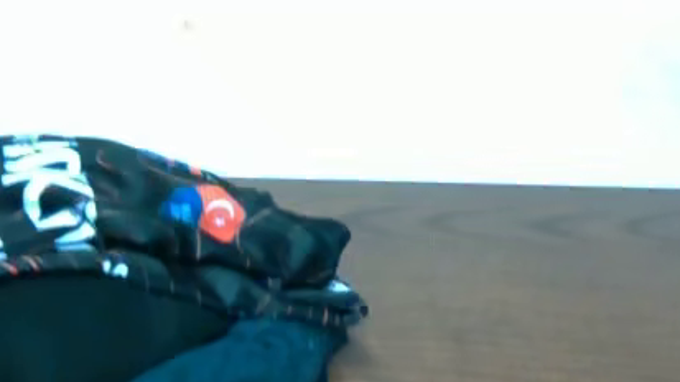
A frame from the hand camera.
1. Let me check the distance from the point at (451, 310) to the point at (74, 351). Answer in m.
Somewhere around 0.268 metres.
2. Find the depth of the point at (670, 185). Answer in m.
The depth is 0.596 metres.
3. Please tell me the depth of the point at (74, 351) as seen from the camera. Answer in m.
I'd estimate 0.216 metres.
